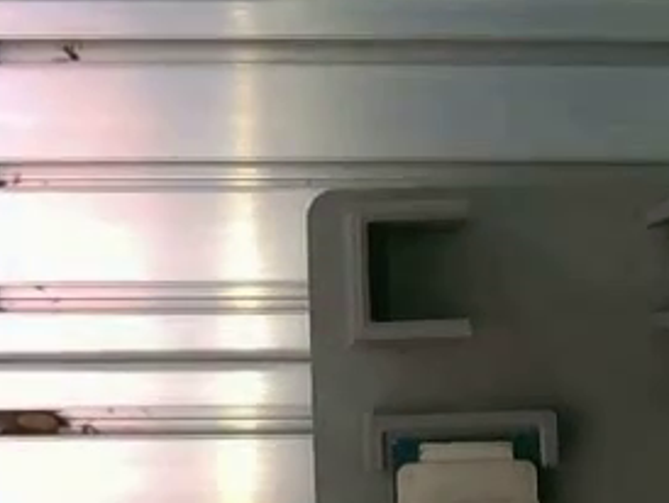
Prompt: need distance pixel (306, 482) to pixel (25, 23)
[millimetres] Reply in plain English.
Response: The 3D distance between pixel (306, 482) and pixel (25, 23) comes to 172 millimetres.

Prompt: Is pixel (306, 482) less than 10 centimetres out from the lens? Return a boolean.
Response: False

